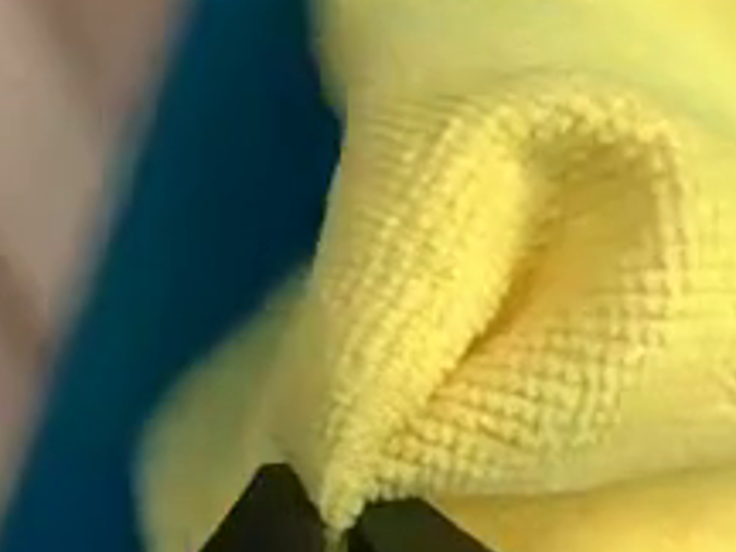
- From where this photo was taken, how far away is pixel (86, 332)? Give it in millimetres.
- 181 mm
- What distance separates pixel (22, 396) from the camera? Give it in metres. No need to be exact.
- 0.25 m
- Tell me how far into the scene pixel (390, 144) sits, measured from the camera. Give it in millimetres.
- 112 mm
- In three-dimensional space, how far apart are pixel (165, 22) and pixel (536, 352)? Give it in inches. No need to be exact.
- 6 in
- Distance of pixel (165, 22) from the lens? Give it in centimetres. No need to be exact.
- 22 cm
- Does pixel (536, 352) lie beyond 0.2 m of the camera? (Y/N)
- N
